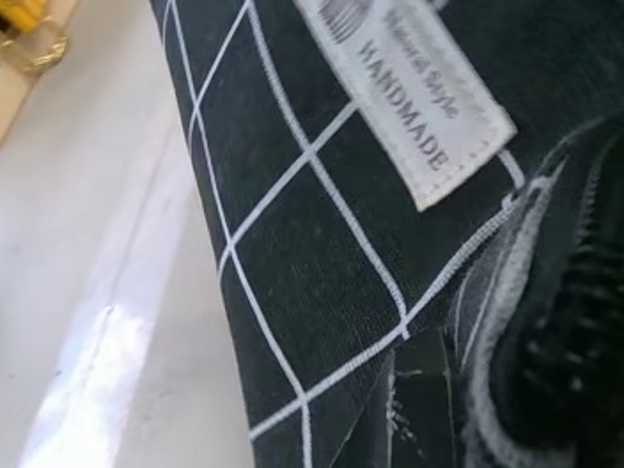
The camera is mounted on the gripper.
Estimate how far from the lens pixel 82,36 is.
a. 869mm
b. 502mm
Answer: b
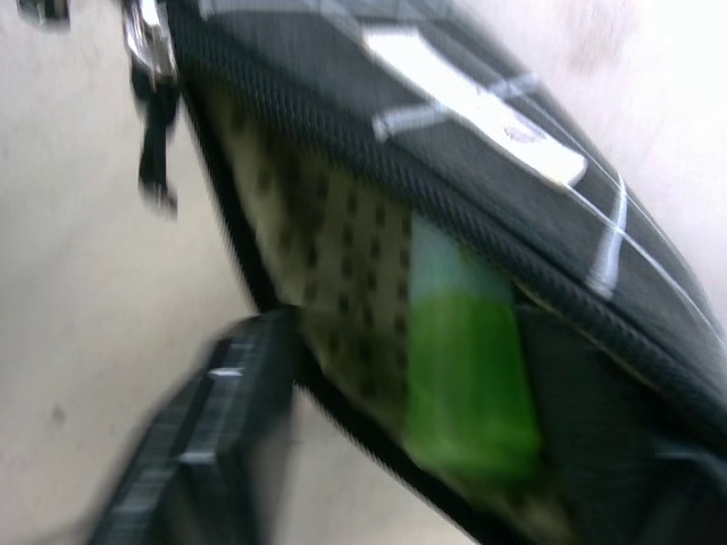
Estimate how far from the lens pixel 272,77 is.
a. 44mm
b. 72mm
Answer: b
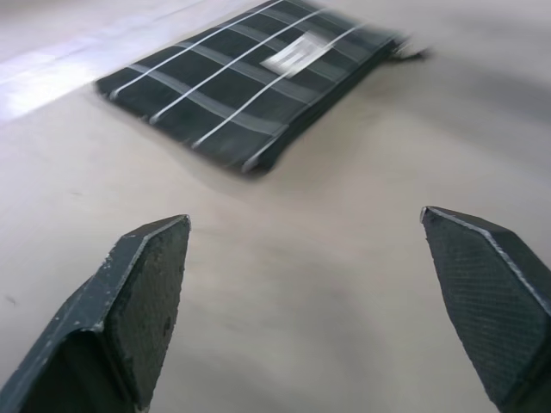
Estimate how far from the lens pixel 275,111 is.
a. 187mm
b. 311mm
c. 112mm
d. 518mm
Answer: a
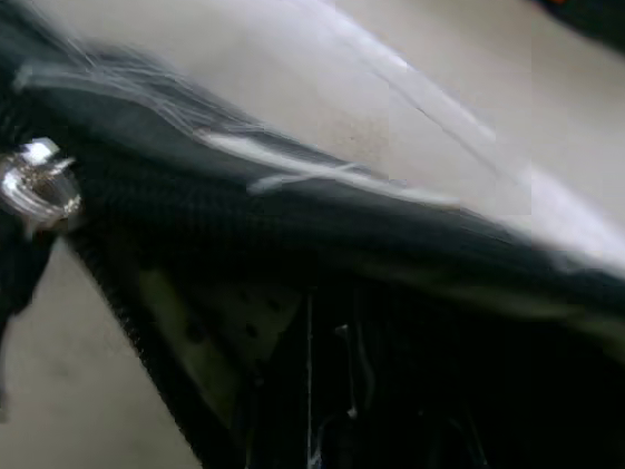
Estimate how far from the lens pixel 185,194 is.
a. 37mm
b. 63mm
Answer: b
